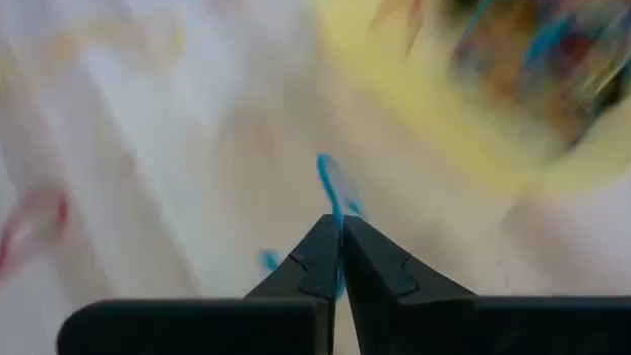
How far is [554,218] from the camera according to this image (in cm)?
18.4

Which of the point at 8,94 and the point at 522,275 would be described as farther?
the point at 8,94

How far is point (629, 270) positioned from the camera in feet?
0.568

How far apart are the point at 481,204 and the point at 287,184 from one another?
114 mm

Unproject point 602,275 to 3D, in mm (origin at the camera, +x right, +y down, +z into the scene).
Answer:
(152, 52, 173)

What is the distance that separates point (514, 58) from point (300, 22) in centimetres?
14.6

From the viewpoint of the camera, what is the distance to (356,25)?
233 mm

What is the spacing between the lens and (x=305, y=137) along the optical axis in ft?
0.693

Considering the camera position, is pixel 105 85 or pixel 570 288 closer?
pixel 570 288

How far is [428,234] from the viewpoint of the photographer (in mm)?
187

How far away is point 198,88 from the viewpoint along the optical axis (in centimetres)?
22.9

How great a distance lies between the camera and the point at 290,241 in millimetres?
192

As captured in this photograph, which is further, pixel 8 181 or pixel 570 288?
pixel 8 181

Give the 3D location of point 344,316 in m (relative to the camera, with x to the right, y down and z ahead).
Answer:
(0.016, 0.075, 0.178)

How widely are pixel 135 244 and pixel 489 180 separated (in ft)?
0.706

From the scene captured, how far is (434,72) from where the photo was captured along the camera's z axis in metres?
0.217

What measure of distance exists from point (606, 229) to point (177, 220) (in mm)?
246

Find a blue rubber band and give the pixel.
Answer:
(328, 185)
